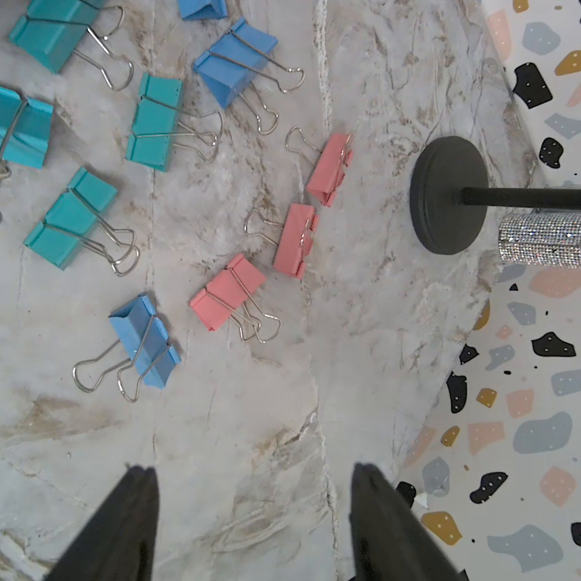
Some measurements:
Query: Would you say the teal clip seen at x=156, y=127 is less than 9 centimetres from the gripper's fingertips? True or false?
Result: False.
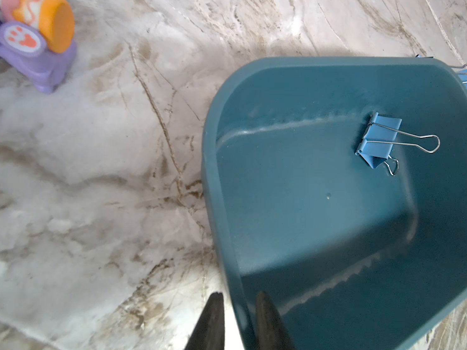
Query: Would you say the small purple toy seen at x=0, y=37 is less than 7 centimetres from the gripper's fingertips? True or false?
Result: False.
